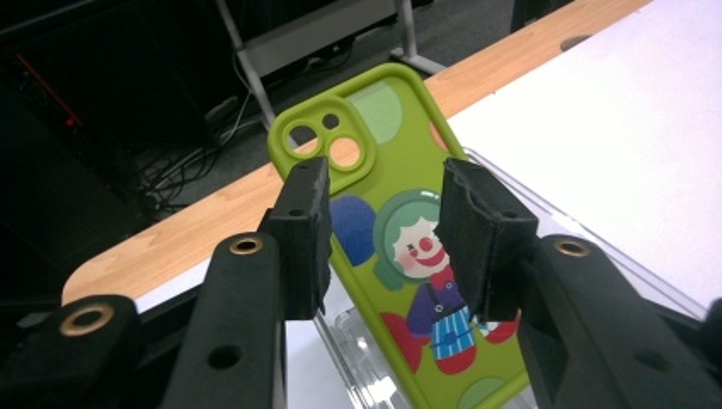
- camera-to-spot at pixel (x=116, y=154) distance: 1.5 metres
- distance camera to the spot at pixel (x=38, y=106): 1.3 metres
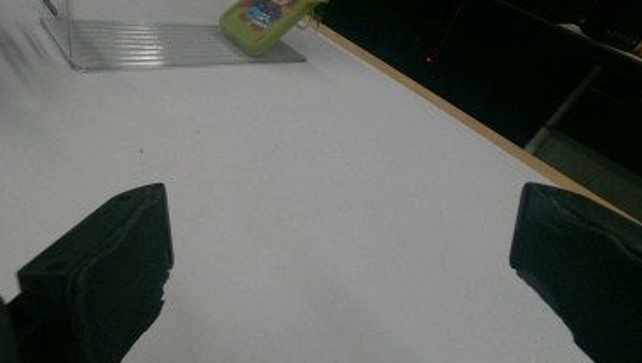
- camera-to-spot at pixel (x=311, y=239) distance: 0.2 metres
- distance camera to the spot at pixel (x=396, y=273): 0.2 metres
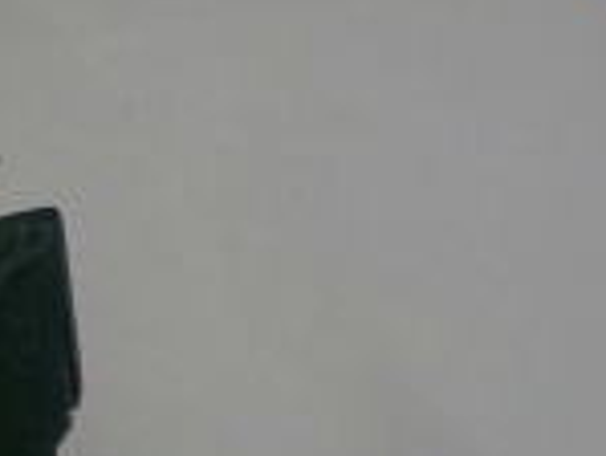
- camera-to-spot at pixel (x=445, y=107) distance: 0.3 metres
- distance camera to the spot at pixel (x=95, y=445): 0.2 metres
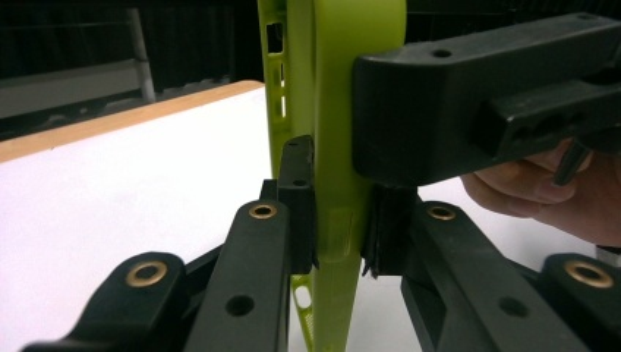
- camera-to-spot at pixel (x=349, y=236) distance: 0.1 metres
- distance camera to the spot at pixel (x=139, y=90): 1.7 metres
